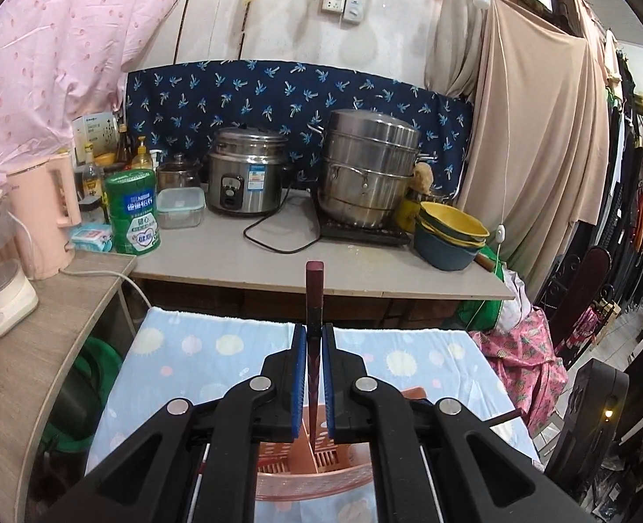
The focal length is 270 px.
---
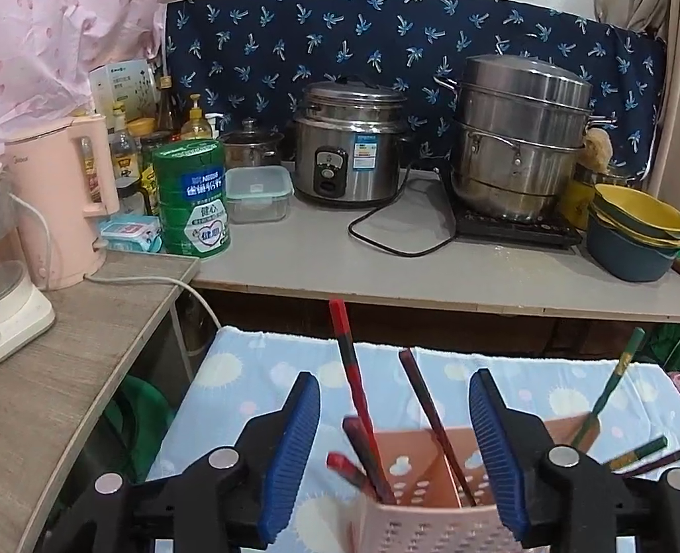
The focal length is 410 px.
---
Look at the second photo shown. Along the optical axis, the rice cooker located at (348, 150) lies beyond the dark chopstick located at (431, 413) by 0.569 meters.
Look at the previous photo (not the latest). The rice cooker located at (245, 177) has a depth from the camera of 0.722 meters.
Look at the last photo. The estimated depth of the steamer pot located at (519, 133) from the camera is 0.673 meters.
